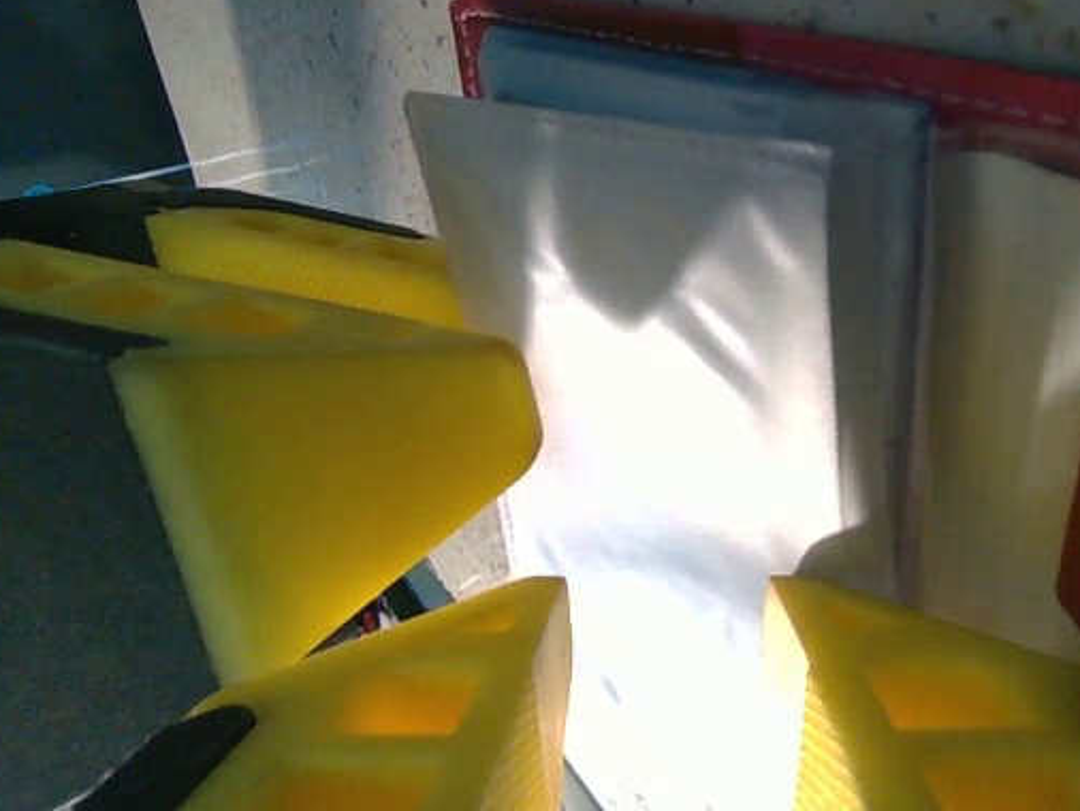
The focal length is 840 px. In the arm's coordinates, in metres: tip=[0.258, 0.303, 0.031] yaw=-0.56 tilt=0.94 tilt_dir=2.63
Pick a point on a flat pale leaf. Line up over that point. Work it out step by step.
Flat pale leaf: pixel (632, 342)
Spot straight below the gripper: (742, 572)
Gap right in the picture ≈ -0.015 m
Gap up in the picture ≈ 0.026 m
Picture right, in the arm's axes = (cos(yaw), sin(yaw)) = (cos(-0.56), sin(-0.56)) = (0.847, -0.531)
Picture up, in the arm's axes = (-sin(yaw), cos(yaw)) = (0.531, 0.847)
Move = gap right * picture right + gap up * picture up = -0.015 * (0.847, -0.531) + 0.026 * (0.531, 0.847) = (0.001, 0.030) m
Goal = tip + move = (0.258, 0.303) + (0.001, 0.030) = (0.259, 0.333) m
Length of the move = sqrt(0.001^2 + 0.030^2) = 0.030 m
Lined up to begin with (within 0.02 m)? 0.030 >= 0.02, so no
